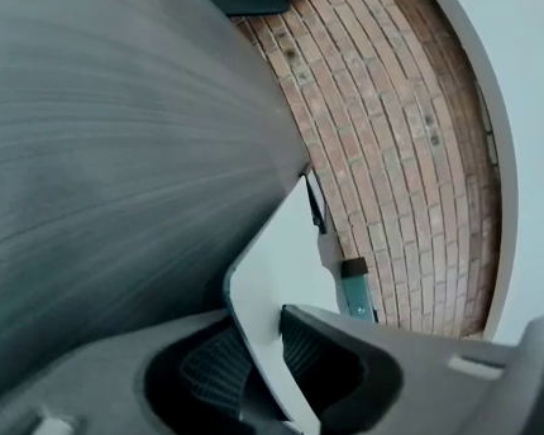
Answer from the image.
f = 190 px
- What's nearer the camera in this picture, pixel 138,168 or pixel 332,125?
- pixel 138,168
- Compute the norm of the vector from pixel 408,307 to pixel 148,240. No need to be exact.
- 1028 mm
- Report the depth value at pixel 148,240. No need to be exact.
- 76 mm
- how far away is pixel 205,280 from the camera in this shot
No need to be exact.
- 101 mm
- How much more remote from the camera is pixel 310,168 than pixel 151,252? No need to be exact.
- 450 mm
- How far apart are pixel 138,168 and pixel 151,252 in real space, point to point? No need to be exact.
- 41 mm
- the depth at pixel 408,307? No need to be exact.
- 727 mm
- Say how far pixel 310,168 is from pixel 205,280. No need to be exact.
- 482 mm
